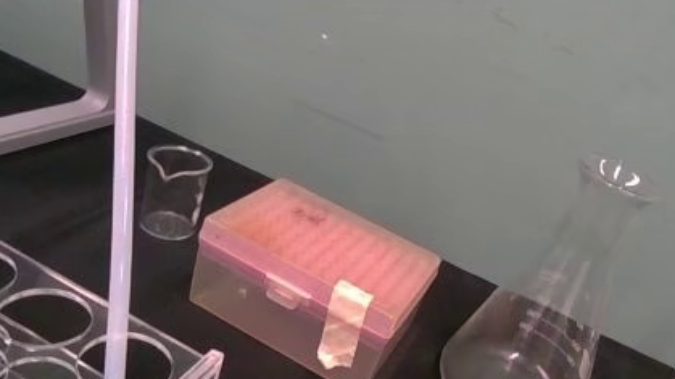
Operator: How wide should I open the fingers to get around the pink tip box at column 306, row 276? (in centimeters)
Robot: roughly 11.9 cm
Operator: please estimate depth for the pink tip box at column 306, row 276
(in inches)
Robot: Approximately 12.8 in.
